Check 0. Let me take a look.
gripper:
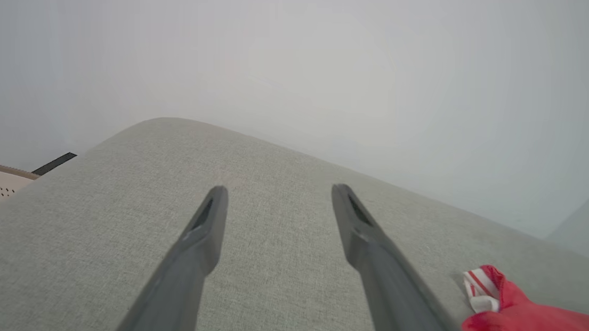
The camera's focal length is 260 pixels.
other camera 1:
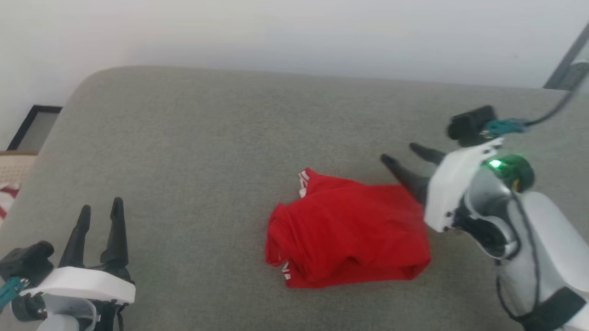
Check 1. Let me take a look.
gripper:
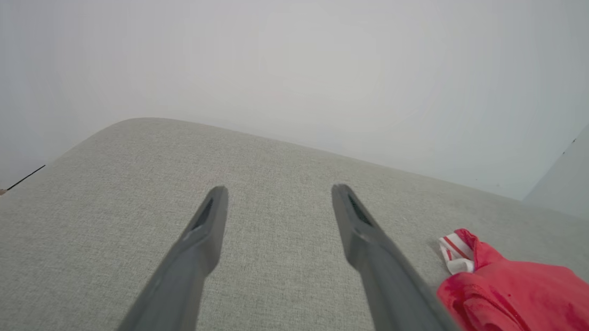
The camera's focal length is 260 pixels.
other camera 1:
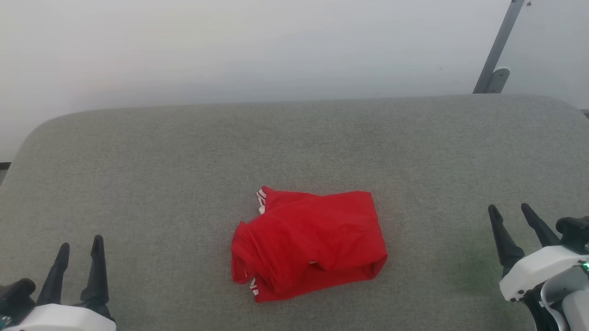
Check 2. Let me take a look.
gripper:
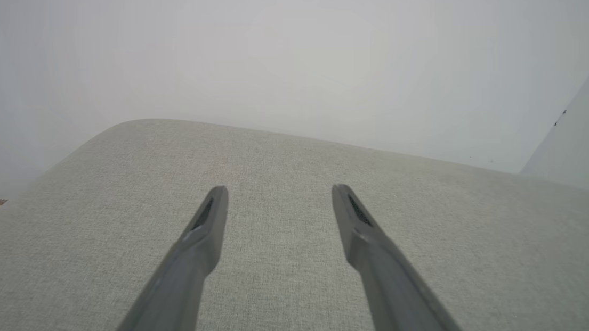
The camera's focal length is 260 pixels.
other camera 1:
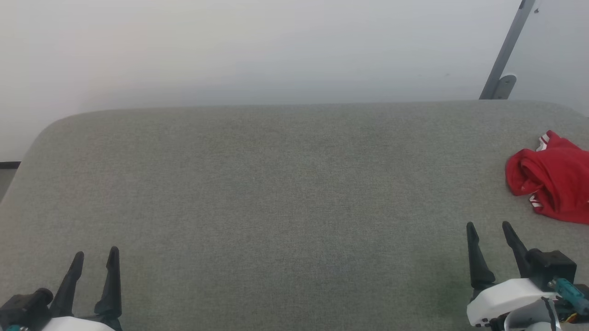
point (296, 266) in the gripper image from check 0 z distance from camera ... 25.7cm
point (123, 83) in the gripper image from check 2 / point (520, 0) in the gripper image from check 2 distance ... 89.3cm
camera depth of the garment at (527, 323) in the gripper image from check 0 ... 21.3cm
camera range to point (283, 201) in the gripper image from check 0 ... 33.6cm
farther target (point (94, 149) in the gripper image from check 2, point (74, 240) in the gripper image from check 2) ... point (94, 149) in the gripper image from check 2
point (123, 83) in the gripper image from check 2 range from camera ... 58.6cm
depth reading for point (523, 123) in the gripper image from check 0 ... 58.7cm
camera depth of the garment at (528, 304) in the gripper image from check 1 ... 21.5cm
